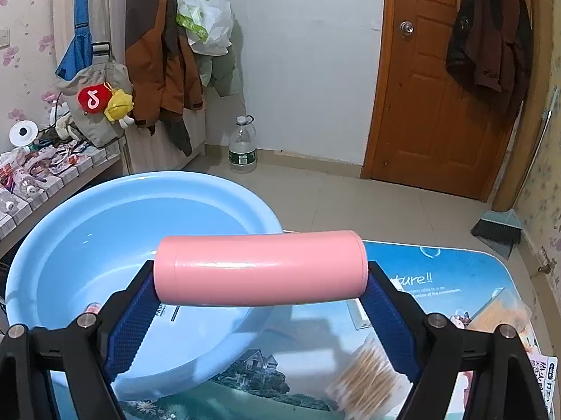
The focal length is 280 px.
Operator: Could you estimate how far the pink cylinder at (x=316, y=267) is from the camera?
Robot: About 10.1 centimetres
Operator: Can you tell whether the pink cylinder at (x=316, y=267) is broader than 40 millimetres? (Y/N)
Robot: N
